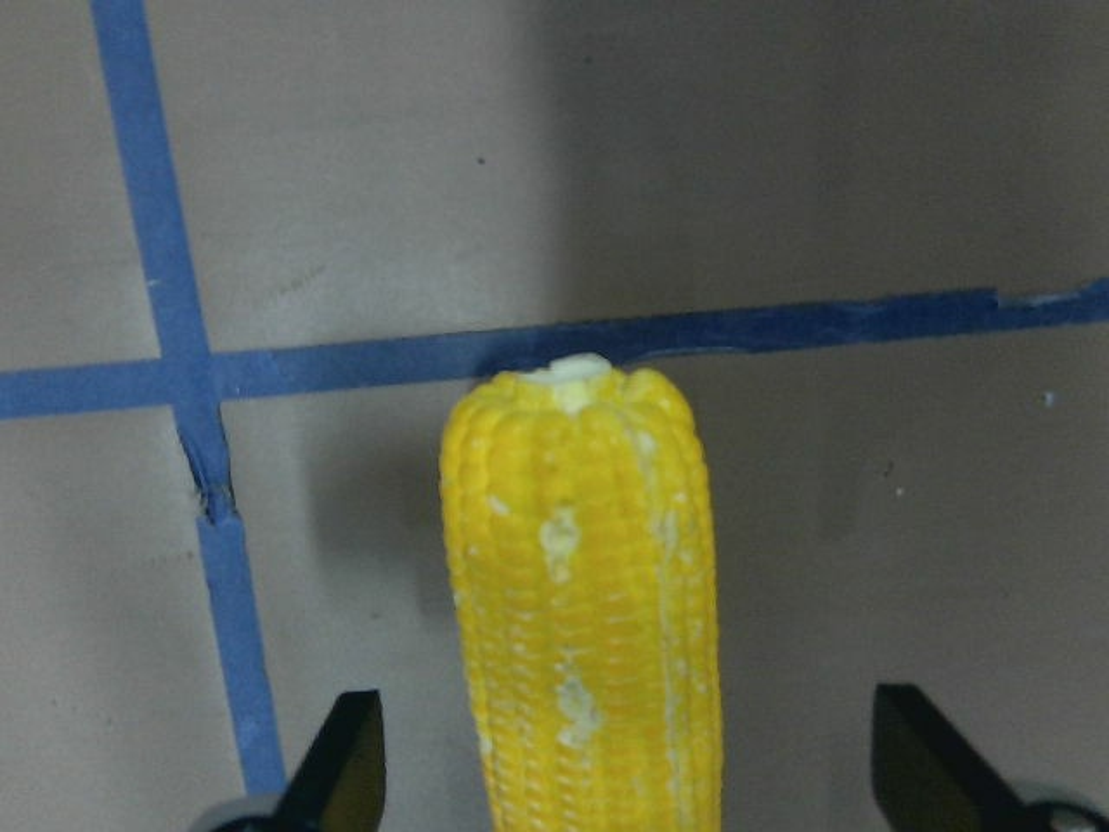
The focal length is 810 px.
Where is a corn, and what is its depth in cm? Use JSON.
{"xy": [576, 481], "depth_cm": 12.6}
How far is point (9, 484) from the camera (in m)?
0.167
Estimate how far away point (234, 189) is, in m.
0.154
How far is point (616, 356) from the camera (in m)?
0.165
